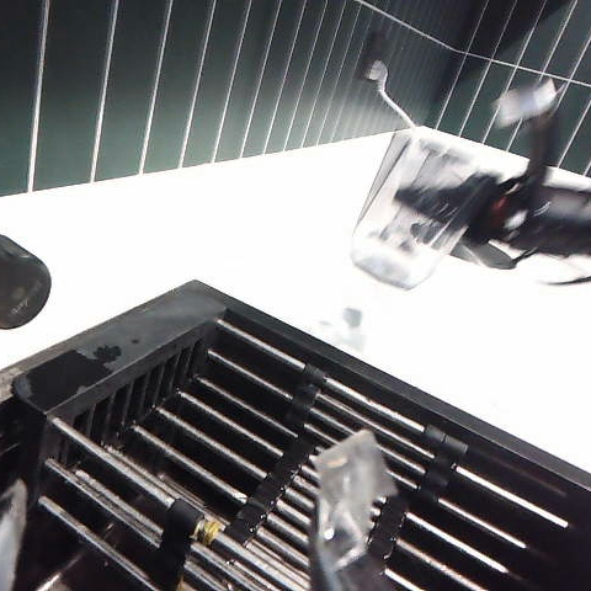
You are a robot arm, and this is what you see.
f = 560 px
Q1. Approach-axis distance from fingertips to the mug at pixel 410,209, please. In centimetres, please.
A1. About 31.5cm.

Q2. Operator check: the mug at pixel 410,209 left or right of TCP?
A2. Right.

